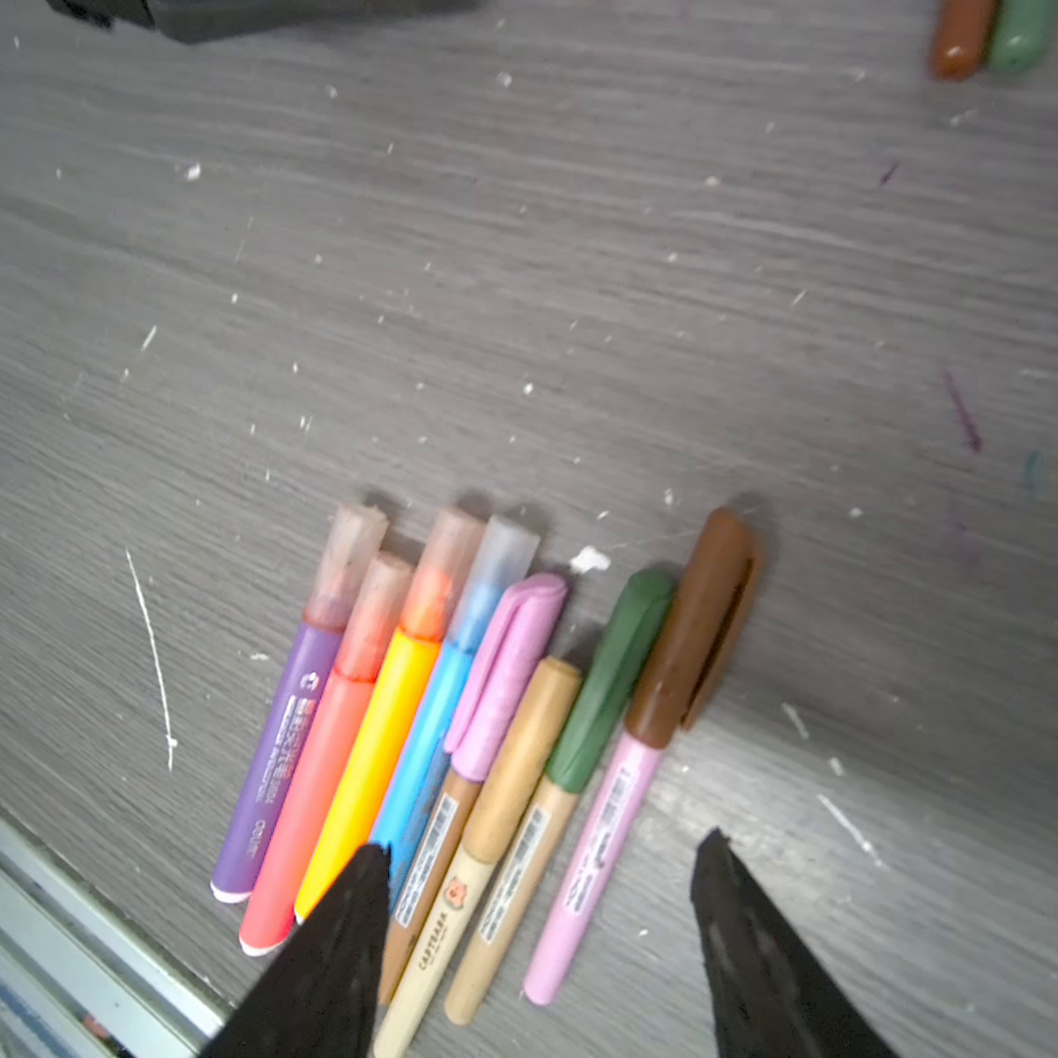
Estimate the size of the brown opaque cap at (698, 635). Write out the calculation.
True span ≈ 5.7 cm
Opposite edges: (652, 747), (745, 524)
Span in pixels = √((745 − 652)² + (747 − 524)²) = 242 px
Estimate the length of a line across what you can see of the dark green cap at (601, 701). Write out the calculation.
True span ≈ 6.0 cm
Opposite edges: (564, 789), (657, 571)
Span in pixels = √((657 − 564)² + (789 − 571)²) = 237 px
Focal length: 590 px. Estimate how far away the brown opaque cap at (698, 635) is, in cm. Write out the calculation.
Distance from the camera = focal length × true span / span in pixels = 590 × 5.7 / 242 = 13.9 cm
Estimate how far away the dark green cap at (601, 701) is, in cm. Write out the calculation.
Distance from the camera = focal length × true span / span in pixels = 590 × 6.0 / 237 = 14.9 cm
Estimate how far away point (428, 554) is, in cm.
17.0
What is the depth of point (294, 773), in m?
0.189
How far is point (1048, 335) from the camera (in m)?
0.130
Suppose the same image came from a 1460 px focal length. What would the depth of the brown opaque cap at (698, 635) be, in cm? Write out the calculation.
Distance from the camera = focal length × true span / span in pixels = 1460 × 5.7 / 242 = 34.4 cm
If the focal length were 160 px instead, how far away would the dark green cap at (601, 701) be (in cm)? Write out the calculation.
Distance from the camera = focal length × true span / span in pixels = 160 × 6.0 / 237 = 4.1 cm
